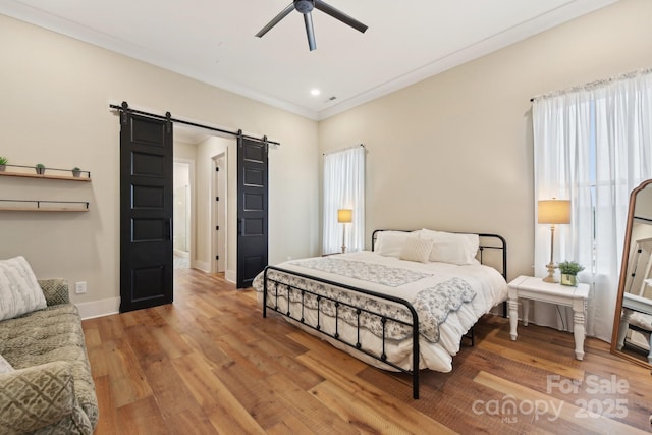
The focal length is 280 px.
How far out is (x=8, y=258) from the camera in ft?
9.05

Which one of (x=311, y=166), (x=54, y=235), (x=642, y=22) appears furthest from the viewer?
(x=311, y=166)

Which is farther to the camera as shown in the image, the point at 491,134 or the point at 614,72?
the point at 491,134

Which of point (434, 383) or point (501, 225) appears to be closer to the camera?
point (434, 383)

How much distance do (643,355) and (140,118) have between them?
5348 mm

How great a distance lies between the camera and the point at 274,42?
3.33 m

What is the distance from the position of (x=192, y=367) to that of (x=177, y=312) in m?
1.43

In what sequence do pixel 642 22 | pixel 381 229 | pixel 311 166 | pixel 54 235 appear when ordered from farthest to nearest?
pixel 311 166, pixel 381 229, pixel 54 235, pixel 642 22

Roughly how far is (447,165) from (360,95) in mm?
1991

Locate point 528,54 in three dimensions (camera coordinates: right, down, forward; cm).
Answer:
(221, -178, 308)

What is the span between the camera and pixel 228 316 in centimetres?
328

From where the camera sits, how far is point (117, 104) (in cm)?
335

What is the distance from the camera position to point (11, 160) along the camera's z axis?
2.77 meters

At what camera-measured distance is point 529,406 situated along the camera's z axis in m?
1.74

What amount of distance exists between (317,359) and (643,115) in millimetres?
3468

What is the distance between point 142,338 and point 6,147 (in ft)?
7.51

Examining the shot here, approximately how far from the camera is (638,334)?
2.14 m

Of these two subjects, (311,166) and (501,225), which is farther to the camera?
(311,166)

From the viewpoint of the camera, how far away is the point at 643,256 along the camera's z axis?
2.21 metres

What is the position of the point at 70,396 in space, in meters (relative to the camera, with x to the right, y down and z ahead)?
(-0.91, 0.64, 1.01)

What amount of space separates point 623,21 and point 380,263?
317 cm

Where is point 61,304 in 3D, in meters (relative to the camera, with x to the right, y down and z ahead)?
(-2.14, 0.70, 2.29)

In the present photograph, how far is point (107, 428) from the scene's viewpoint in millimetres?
1568
